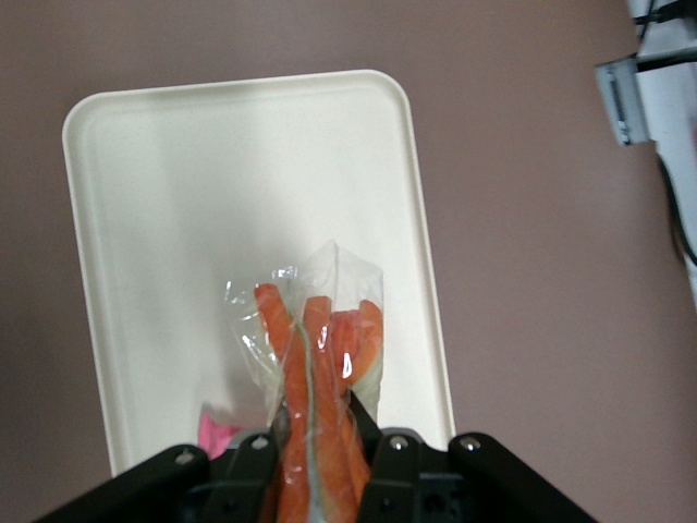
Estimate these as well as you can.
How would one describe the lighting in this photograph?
Soft and somewhat dim.

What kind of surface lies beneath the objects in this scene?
A plain brownish flat surface.

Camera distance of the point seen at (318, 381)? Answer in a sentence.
Relative to the camera, the point seen at (318, 381) sits at a depth of 5.2 in.

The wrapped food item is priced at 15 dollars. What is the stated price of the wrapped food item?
The stated price of the wrapped food item is 15 dollars.

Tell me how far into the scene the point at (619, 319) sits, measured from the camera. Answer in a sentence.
The scene depth at the point at (619, 319) is 14.9 in.

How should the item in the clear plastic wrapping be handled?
It should be gripped gently so that the contents are not crushed and the plastic is not torn.

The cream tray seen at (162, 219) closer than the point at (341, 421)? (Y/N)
N

